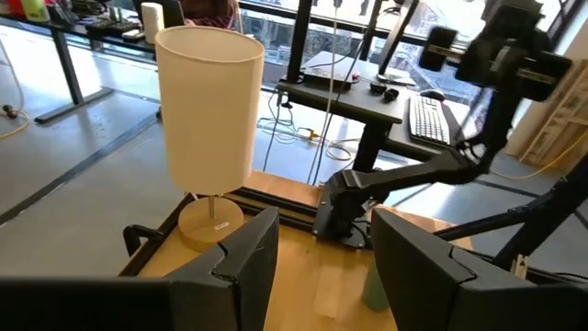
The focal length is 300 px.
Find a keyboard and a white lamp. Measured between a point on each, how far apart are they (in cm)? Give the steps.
Keyboard: pixel (427, 122), depth ≈ 114.6 cm
White lamp: pixel (203, 46), depth ≈ 48.3 cm
Offset in the image plane ≈ 65.9 cm
Depth offset = 114.6 - 48.3 = 66.3 cm
Total distance = sqrt(offset in the image plane^2 + depth offset^2) = sqrt(65.9^2 + 66.3^2) = 93.5 cm
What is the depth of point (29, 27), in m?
3.52
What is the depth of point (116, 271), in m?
1.43
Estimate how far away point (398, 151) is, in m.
1.04
